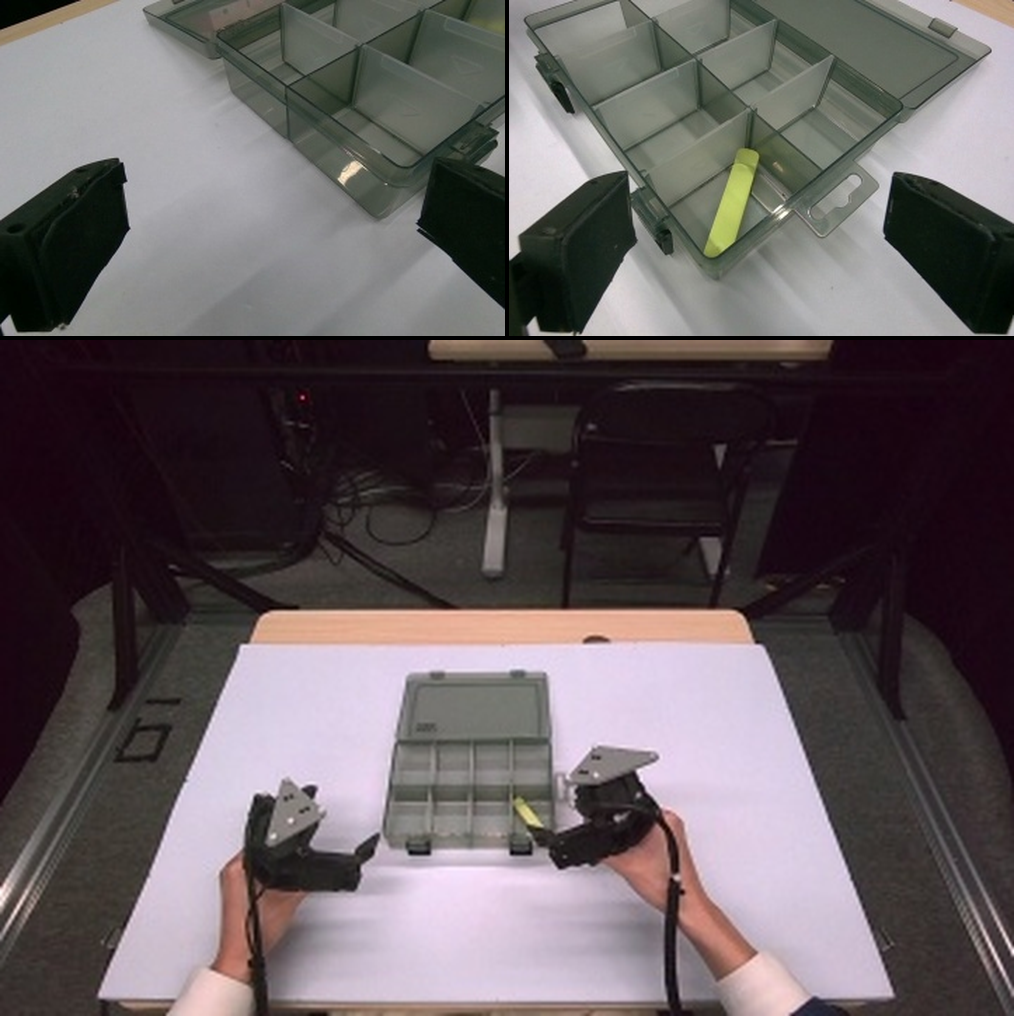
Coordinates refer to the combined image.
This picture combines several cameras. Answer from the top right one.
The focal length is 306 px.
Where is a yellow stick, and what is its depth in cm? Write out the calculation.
Position in the image: (732, 202)
Opposite edges: (721, 200), (745, 208)
Span in pixels = sqrt((745 - 721)^2 + (208 - 200)^2) = 25 px
Real span: about 1.3 cm
Depth = focal length * real span / span in pixels = 306 * 1.3 / 25 = 15.9 cm
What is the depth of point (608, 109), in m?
0.156
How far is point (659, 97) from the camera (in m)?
0.176
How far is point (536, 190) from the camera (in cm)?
17.4
